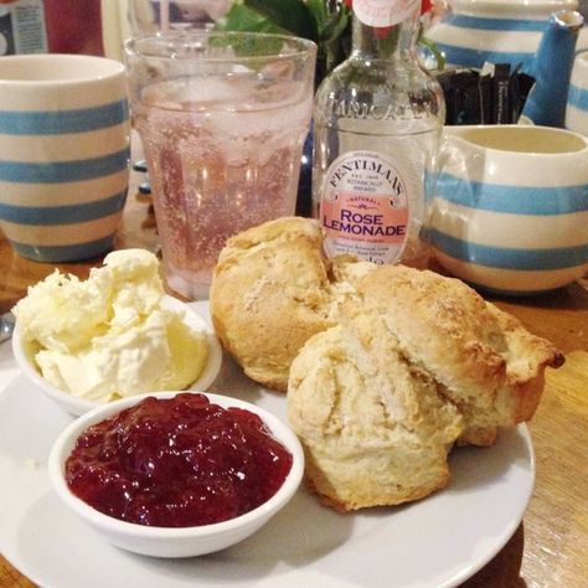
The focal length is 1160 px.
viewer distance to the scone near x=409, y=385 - 376 millimeters.
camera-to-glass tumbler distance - 529 millimeters.
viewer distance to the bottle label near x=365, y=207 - 522 millimeters.
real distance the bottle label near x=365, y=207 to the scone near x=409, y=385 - 162 millimeters.
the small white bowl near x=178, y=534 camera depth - 342 millimeters.
